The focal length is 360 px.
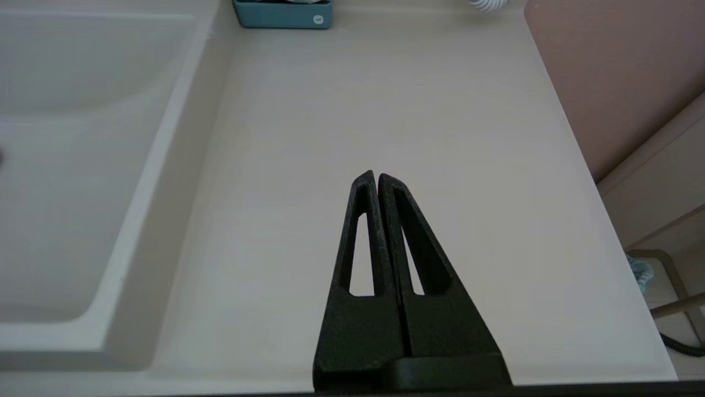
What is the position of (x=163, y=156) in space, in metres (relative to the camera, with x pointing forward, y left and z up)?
(0.268, 0.145, 0.033)

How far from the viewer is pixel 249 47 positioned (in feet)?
1.460

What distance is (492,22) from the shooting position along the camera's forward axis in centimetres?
48.3

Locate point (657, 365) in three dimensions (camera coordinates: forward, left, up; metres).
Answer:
(0.261, -0.226, -0.123)

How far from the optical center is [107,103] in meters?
0.453

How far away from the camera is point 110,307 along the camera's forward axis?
212 mm

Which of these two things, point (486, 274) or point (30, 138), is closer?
point (486, 274)

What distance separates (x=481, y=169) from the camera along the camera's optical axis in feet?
1.153

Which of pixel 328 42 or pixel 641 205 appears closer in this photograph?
pixel 328 42

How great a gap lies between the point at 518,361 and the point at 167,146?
310 millimetres

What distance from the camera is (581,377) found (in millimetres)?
255

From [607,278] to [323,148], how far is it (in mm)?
281

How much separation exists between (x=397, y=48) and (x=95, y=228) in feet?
1.300

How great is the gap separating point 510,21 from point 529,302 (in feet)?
1.289

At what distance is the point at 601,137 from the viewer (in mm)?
718

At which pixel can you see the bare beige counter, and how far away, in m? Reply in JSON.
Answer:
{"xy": [385, 110], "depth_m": 0.392}

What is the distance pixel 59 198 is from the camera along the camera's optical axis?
370 mm
